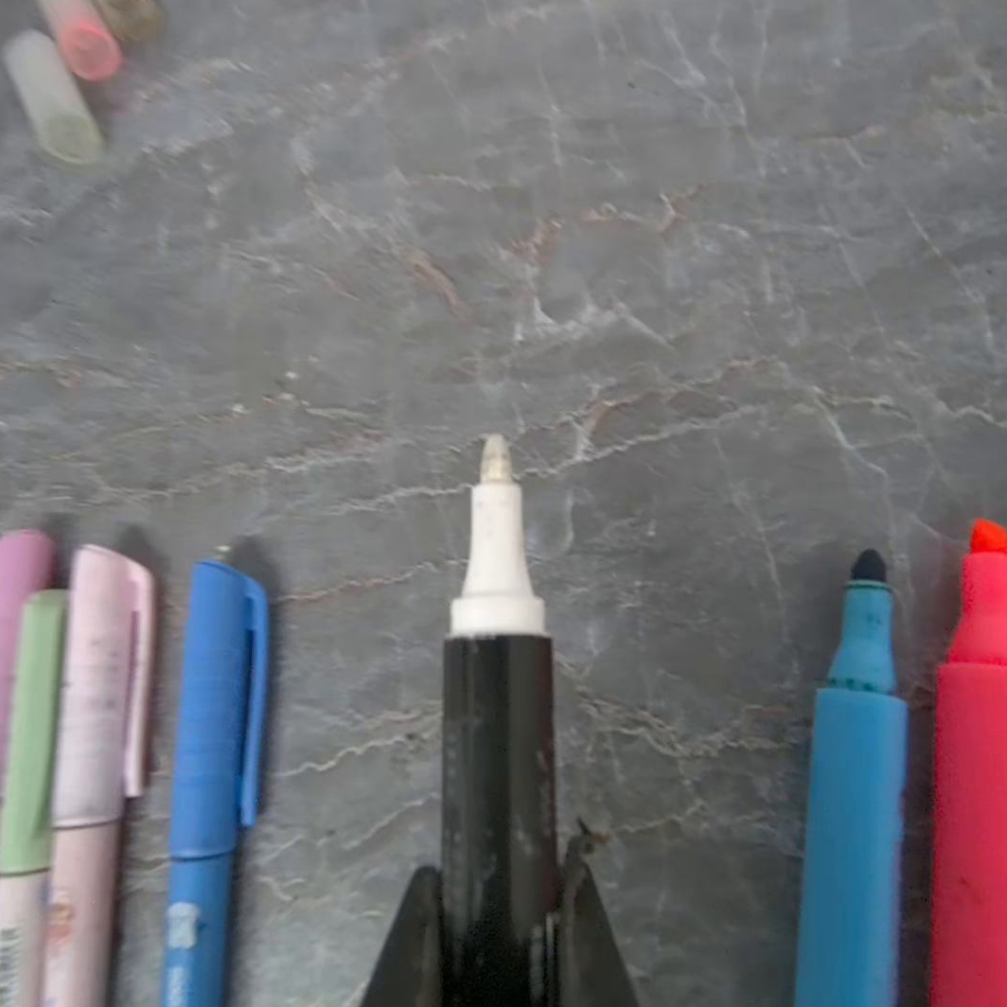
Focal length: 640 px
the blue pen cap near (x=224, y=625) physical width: 0.018 m
